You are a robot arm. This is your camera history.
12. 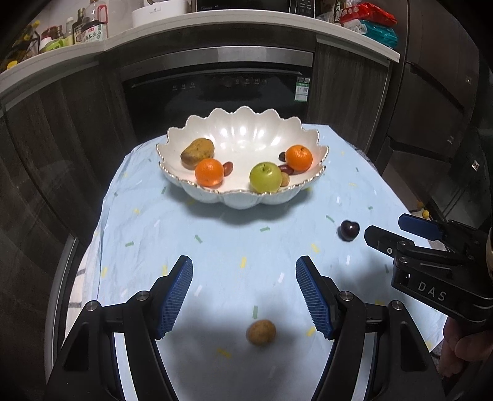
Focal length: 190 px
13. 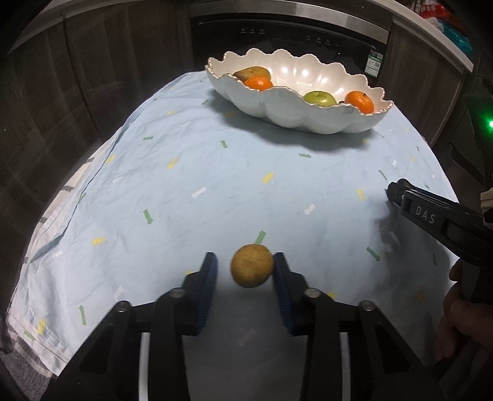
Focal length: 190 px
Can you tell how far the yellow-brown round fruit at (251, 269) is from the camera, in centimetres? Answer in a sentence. The camera is separated from the yellow-brown round fruit at (251, 269) by 10.5 centimeters.
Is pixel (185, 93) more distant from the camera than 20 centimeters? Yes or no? yes
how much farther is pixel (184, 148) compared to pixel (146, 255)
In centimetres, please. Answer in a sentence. The distance from the camera to pixel (184, 148) exceeds that to pixel (146, 255) by 6.8 centimeters.
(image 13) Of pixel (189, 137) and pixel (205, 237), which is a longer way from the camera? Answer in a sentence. Comparing pixel (205, 237) and pixel (189, 137), the more distant object is pixel (189, 137).
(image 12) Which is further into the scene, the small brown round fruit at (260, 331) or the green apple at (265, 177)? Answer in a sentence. Comparing how far the small brown round fruit at (260, 331) and the green apple at (265, 177) are from the camera, the farther is the green apple.
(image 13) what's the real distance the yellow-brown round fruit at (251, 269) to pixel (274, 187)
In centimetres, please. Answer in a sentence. Measured point to point, the yellow-brown round fruit at (251, 269) and pixel (274, 187) are 8.4 centimeters apart.
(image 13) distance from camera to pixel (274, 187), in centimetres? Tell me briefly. The camera depth at pixel (274, 187) is 16.5 centimeters.
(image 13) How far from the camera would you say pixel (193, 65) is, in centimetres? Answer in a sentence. The estimated depth of pixel (193, 65) from the camera is 49.4 centimeters.
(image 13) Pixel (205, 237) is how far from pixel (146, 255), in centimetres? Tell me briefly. From pixel (146, 255) to pixel (205, 237) it is 4.8 centimeters.
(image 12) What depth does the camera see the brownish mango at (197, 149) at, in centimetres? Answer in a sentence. The camera sees the brownish mango at (197, 149) at a depth of 31.5 centimeters.
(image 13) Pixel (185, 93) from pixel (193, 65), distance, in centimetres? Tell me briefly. The distance of pixel (185, 93) from pixel (193, 65) is about 36.2 centimeters.
